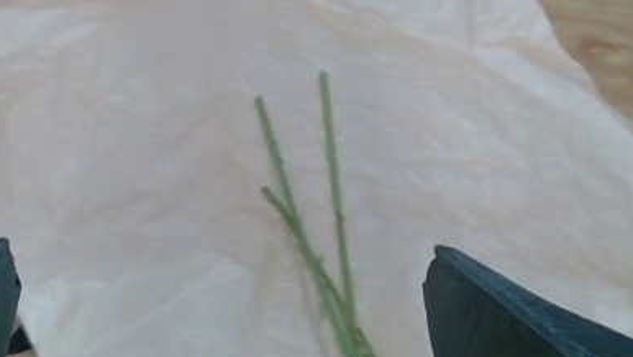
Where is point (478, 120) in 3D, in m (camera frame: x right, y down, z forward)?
(0.136, -0.050, 0.631)

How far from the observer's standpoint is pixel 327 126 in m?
0.579

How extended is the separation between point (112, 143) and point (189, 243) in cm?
9.5

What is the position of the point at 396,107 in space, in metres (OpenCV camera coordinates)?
(0.064, -0.060, 0.610)

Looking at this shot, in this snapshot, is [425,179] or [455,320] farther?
[425,179]

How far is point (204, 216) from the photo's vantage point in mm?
507

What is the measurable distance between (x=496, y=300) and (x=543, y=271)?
0.484m

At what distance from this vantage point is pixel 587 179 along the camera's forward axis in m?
0.636

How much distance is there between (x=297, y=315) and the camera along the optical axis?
50.6 centimetres

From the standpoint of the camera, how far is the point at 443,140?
24.09 inches

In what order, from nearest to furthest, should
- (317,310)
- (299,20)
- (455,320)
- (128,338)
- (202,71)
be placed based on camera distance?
(455,320) < (128,338) < (317,310) < (202,71) < (299,20)

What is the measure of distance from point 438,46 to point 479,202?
15.0cm

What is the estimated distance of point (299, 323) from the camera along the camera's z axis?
50.4 centimetres

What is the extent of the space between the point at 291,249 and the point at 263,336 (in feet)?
0.225

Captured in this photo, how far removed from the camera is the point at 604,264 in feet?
1.962

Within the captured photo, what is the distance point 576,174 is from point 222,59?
0.317m

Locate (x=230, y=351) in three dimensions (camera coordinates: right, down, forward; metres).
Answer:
(-0.060, 0.118, 0.479)

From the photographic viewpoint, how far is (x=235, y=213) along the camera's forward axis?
1.703ft

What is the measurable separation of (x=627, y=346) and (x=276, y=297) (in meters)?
0.416

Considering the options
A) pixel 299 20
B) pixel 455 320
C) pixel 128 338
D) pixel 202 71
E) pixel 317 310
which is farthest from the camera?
pixel 299 20

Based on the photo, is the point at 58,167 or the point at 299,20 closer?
the point at 58,167

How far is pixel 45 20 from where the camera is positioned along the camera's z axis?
1.747 feet
